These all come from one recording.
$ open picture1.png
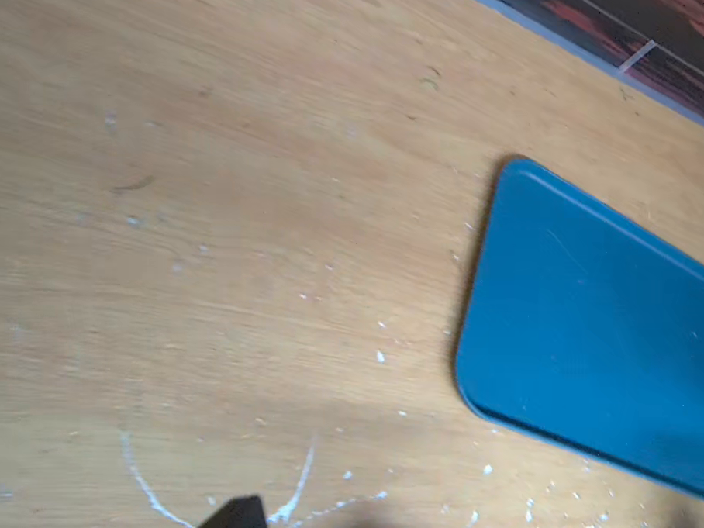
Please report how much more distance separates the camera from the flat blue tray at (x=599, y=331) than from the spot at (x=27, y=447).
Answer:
I'd say 11.3 cm.
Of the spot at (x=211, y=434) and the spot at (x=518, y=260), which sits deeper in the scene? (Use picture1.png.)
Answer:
The spot at (x=518, y=260) sits farther back.
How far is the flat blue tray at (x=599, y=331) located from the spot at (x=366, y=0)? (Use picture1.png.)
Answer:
It's about 34.3 cm.
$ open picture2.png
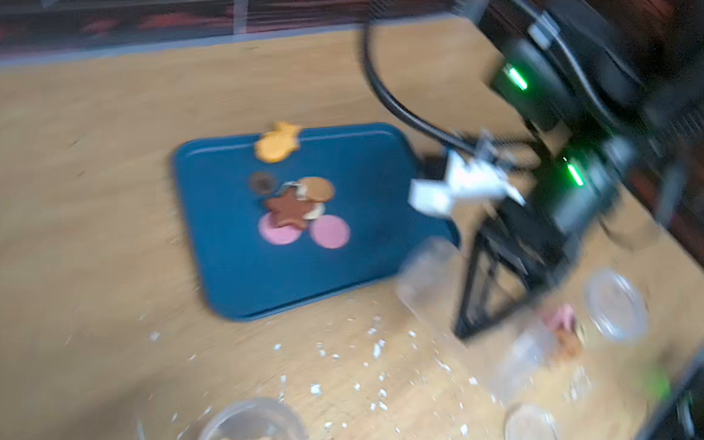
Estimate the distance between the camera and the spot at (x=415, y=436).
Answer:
The depth is 37.4 cm.
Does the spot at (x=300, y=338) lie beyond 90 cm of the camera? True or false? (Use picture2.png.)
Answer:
False
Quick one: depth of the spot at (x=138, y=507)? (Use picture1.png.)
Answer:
Roughly 31.4 cm from the viewpoint.
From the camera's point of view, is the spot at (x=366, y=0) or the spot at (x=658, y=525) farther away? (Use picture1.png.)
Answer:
The spot at (x=366, y=0) is the farther one.
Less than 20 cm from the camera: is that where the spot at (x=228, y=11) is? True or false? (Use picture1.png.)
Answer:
False
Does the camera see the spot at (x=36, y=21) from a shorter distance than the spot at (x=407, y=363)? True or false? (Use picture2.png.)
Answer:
False
